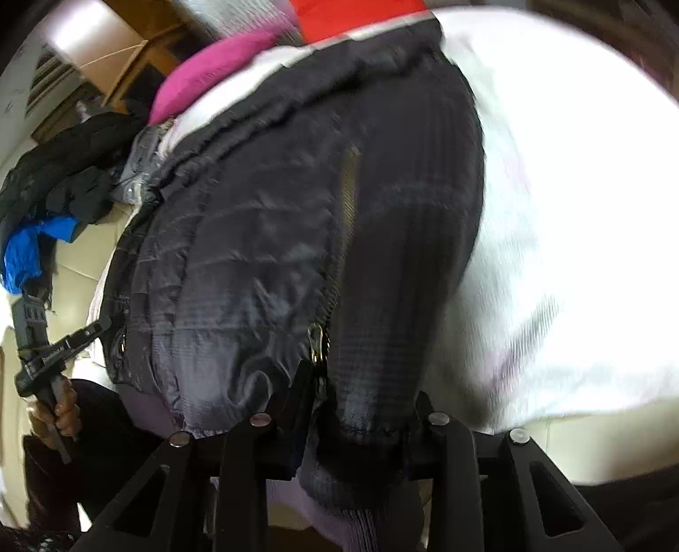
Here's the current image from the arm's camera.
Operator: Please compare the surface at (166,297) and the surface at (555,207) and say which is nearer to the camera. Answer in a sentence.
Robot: Depth-wise, of the surface at (166,297) and the surface at (555,207), the nearer is the surface at (555,207).
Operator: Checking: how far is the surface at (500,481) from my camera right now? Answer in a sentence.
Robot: The camera sees the surface at (500,481) at a depth of 54 mm.
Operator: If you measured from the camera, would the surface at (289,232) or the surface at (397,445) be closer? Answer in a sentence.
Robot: Of the surface at (289,232) and the surface at (397,445), the one in front from the camera's view is the surface at (397,445).
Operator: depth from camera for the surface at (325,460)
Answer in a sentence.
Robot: The surface at (325,460) sits 92 mm from the camera.
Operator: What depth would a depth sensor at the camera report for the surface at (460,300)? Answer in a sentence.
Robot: The camera sees the surface at (460,300) at a depth of 142 mm.
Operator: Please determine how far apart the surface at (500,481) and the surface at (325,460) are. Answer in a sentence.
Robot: The surface at (500,481) and the surface at (325,460) sit about 68 mm from each other.
